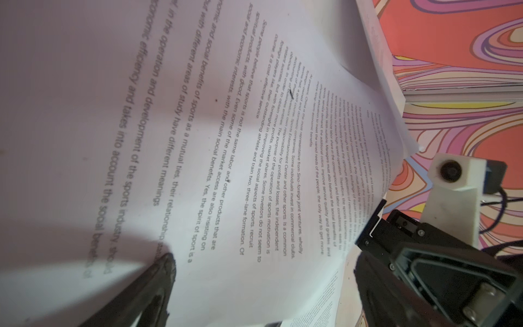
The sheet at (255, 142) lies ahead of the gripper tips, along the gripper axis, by 56 millimeters.
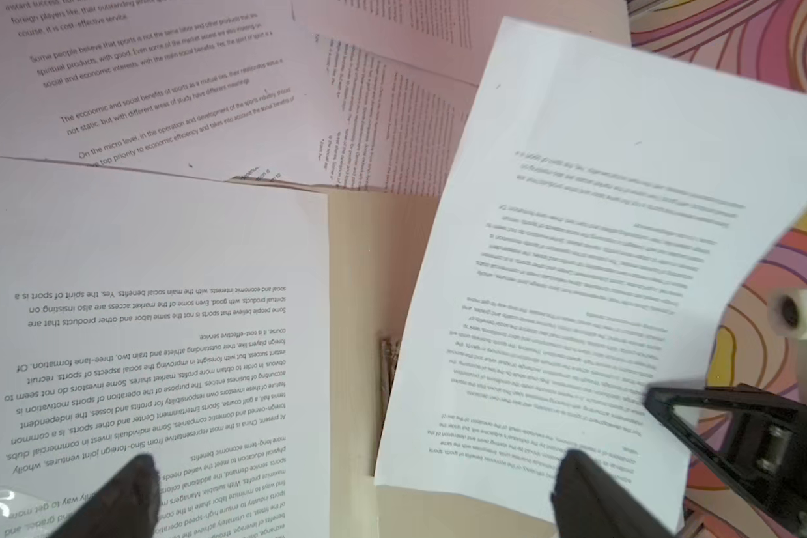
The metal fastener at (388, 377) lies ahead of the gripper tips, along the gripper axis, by 194 millimeters.
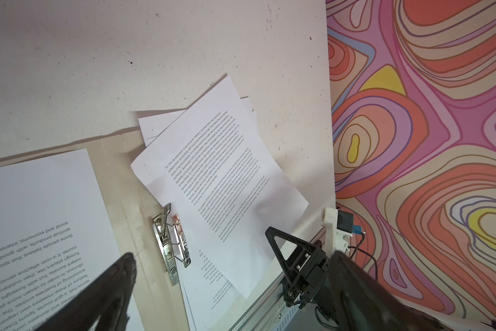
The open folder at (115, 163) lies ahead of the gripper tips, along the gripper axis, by 132 millimeters.
